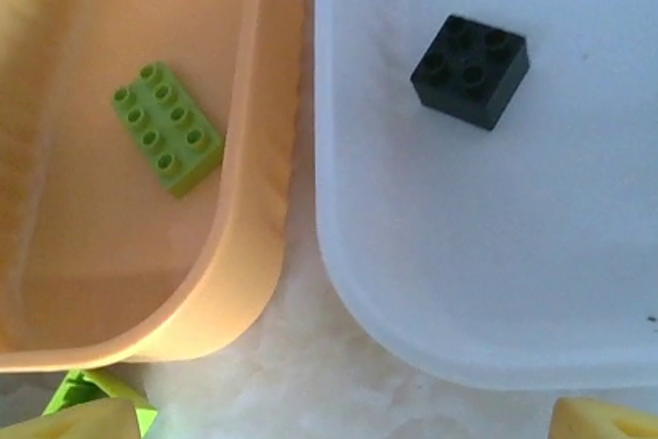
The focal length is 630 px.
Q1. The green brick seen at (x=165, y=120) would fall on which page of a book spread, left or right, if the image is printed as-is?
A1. left

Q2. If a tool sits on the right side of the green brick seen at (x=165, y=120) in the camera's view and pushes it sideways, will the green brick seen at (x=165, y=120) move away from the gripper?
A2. yes

